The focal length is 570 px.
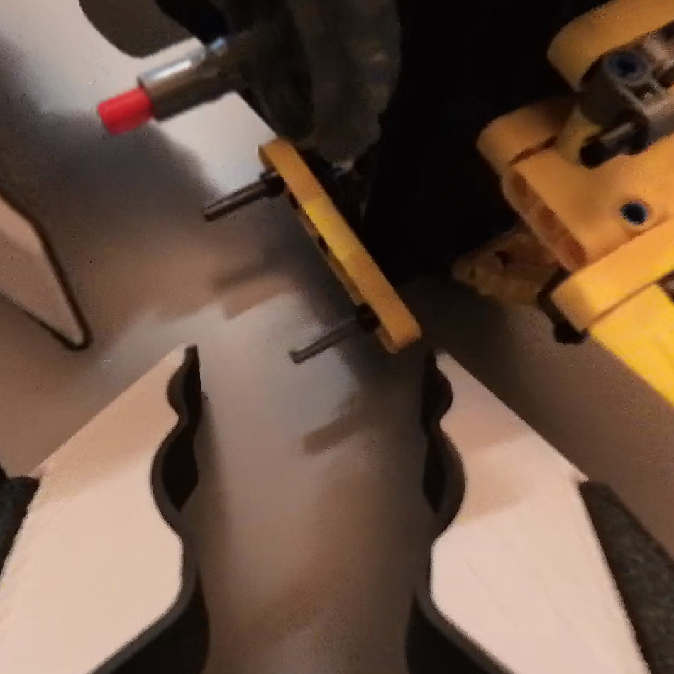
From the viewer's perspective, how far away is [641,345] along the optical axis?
0.282 feet

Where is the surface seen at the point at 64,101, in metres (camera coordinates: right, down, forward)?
(-0.090, -0.076, 0.197)

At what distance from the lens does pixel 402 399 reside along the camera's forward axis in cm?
16.2

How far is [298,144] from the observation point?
0.329ft

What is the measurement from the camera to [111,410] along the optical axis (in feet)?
0.347

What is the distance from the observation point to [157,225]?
0.179m

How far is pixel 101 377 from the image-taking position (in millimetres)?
156

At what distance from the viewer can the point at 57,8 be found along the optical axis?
0.214 metres

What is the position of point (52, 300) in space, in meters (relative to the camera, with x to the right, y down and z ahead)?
(-0.063, -0.007, 0.126)

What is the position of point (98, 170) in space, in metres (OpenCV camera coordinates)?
(-0.076, -0.051, 0.186)

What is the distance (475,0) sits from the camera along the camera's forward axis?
3.67 inches

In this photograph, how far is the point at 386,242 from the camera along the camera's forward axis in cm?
15.1
